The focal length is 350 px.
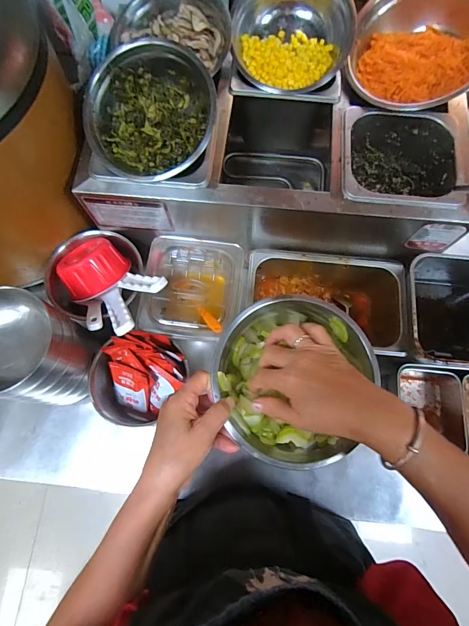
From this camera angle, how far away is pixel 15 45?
0.388 m

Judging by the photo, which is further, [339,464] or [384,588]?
[339,464]

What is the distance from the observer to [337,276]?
26.11 inches

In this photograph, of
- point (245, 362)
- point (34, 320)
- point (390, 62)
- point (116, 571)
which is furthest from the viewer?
point (390, 62)

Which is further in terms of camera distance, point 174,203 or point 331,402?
point 174,203

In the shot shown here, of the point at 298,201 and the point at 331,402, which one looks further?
the point at 298,201

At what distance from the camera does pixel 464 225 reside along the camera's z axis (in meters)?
0.486

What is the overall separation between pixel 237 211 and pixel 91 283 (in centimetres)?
27.1

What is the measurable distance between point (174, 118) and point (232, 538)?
56.3cm

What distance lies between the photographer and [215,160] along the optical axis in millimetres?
500

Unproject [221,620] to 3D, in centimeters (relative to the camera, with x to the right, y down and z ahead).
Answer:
(-0.9, 20.7, 23.4)

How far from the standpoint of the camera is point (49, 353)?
432 millimetres

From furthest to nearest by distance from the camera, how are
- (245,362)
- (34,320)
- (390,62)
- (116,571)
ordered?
(390,62), (34,320), (245,362), (116,571)

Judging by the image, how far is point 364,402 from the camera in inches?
12.12

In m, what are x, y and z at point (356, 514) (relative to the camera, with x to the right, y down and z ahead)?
(0.199, 0.329, 0.569)

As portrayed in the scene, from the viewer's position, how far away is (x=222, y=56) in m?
0.536

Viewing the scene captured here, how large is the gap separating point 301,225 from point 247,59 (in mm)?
274

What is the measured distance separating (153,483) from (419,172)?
605 millimetres

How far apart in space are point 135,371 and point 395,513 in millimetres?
481

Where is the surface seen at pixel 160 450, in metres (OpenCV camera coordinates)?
(-0.069, 0.128, 0.323)

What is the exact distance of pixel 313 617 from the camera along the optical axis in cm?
25.3

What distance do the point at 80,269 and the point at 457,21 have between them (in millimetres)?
677

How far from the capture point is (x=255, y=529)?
0.407 m
